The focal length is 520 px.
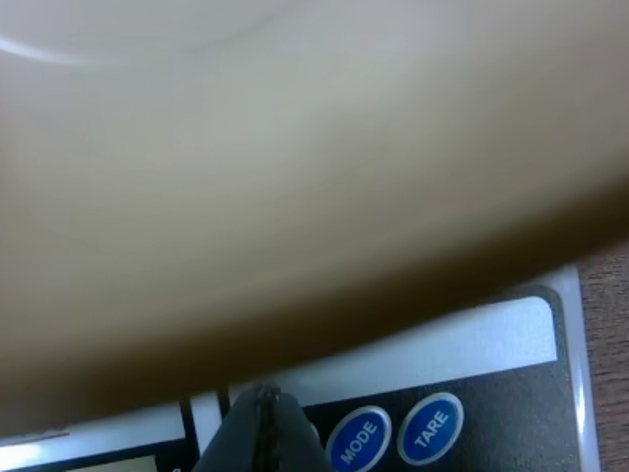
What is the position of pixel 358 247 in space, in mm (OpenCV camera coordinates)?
(9, 3, 110)

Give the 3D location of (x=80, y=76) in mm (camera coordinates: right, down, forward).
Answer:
(-48, -33, 102)

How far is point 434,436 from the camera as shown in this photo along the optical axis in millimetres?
100

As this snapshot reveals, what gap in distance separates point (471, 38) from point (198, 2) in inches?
2.36

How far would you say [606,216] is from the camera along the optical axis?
0.123 metres

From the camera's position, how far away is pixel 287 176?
0.108 meters

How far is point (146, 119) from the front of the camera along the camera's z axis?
0.341 ft

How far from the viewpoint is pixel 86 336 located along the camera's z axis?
9.8 centimetres

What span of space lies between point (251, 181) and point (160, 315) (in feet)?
0.109

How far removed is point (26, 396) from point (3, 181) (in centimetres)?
4.3

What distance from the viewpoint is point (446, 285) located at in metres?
0.112

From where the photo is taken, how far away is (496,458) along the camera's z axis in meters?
0.102

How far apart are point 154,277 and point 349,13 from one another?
0.069m

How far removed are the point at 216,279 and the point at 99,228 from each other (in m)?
0.026

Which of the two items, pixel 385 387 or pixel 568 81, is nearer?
pixel 385 387

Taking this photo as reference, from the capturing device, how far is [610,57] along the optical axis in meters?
0.123

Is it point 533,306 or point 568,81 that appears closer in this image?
point 533,306

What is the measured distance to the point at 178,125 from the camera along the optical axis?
10.5 centimetres

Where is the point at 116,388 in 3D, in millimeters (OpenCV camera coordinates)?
(-38, 29, 95)

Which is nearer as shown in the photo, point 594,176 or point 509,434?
point 509,434

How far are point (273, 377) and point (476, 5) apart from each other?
0.091 metres
